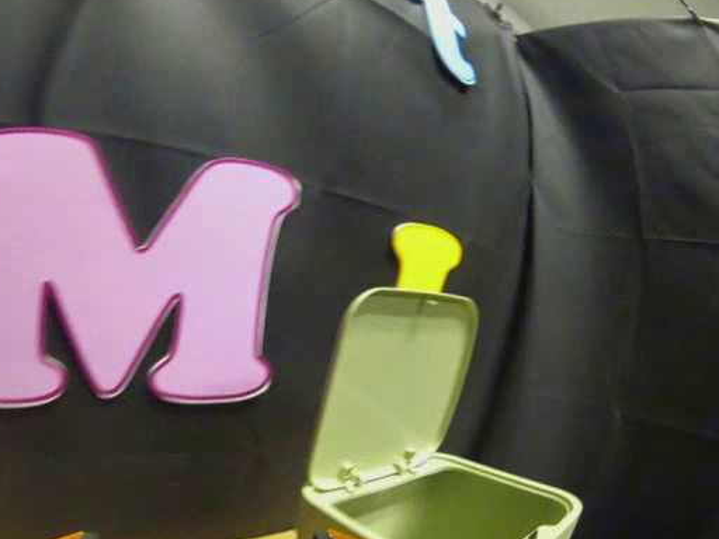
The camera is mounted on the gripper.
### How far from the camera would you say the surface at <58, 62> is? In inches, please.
14.3 inches

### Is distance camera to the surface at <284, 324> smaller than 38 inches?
Yes

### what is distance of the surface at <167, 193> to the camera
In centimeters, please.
45.0 centimeters

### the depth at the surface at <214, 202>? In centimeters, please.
48.3 centimeters

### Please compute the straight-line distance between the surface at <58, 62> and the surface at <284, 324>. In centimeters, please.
44.5 centimeters

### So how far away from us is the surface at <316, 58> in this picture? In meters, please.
0.598 meters

